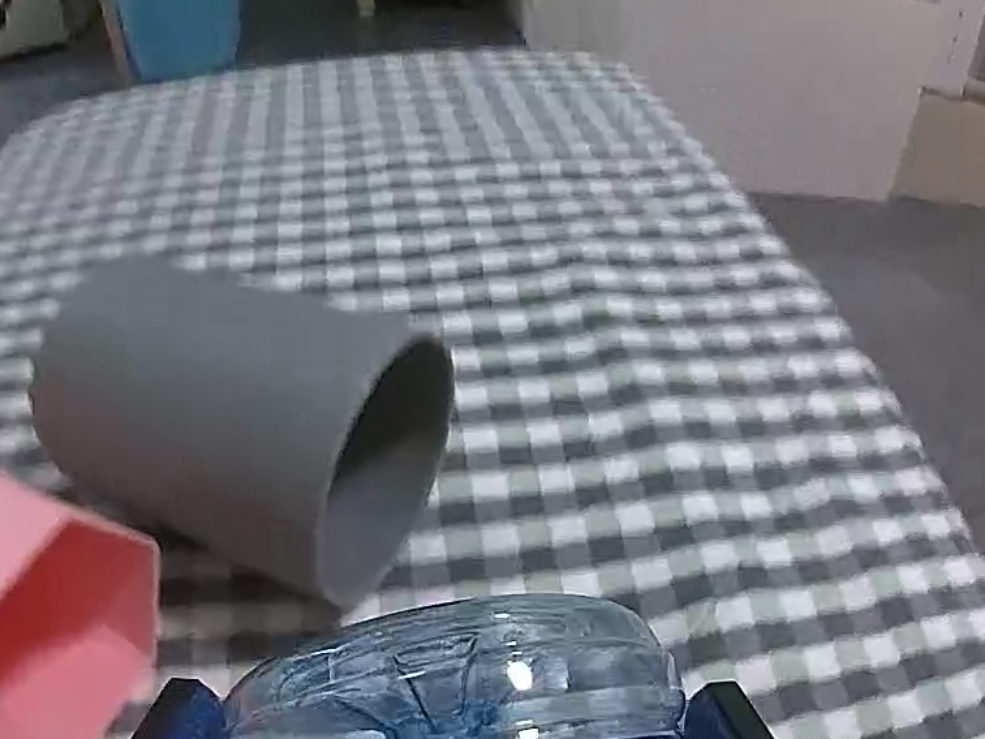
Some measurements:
From this photo, how wide is the grey cylindrical cup? Reply in plain English.
The grey cylindrical cup measures 0.064m across.
What's the range from the camera to the grey cylindrical cup? Reply in plain English.
In this image, the depth of the grey cylindrical cup is roughly 0.170m.
